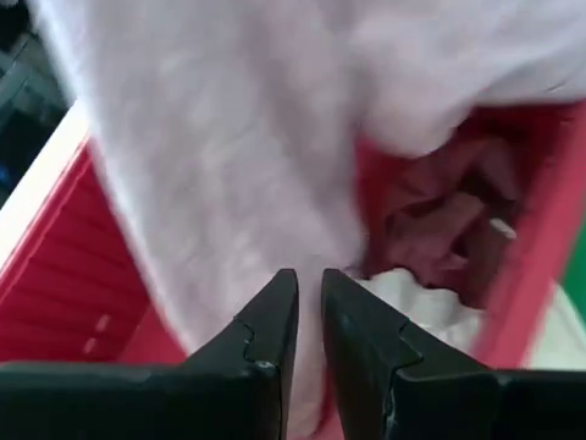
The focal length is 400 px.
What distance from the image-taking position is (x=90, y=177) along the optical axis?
40.3 cm

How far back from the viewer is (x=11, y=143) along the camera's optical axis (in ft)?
6.81

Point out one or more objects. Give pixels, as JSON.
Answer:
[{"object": "maroon garment", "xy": [446, 201]}]

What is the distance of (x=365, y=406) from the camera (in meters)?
0.08

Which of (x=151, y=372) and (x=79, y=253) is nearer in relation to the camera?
(x=151, y=372)

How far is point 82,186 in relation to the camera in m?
0.40

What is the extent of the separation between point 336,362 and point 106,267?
0.43 meters

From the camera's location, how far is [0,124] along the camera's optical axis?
201.2 centimetres

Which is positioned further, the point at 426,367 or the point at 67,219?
the point at 67,219

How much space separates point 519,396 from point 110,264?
48.5cm

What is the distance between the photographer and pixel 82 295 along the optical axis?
0.44 metres

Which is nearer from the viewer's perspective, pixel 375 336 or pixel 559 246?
pixel 375 336

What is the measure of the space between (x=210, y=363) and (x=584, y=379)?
46 millimetres

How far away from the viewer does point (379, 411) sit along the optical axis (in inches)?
2.74

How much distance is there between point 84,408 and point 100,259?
459 mm

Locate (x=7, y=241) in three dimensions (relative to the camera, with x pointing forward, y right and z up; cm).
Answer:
(81.8, -62.5, -4.7)

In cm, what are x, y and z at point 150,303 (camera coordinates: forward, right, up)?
(52.9, -19.6, -11.5)

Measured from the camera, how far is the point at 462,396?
45 millimetres
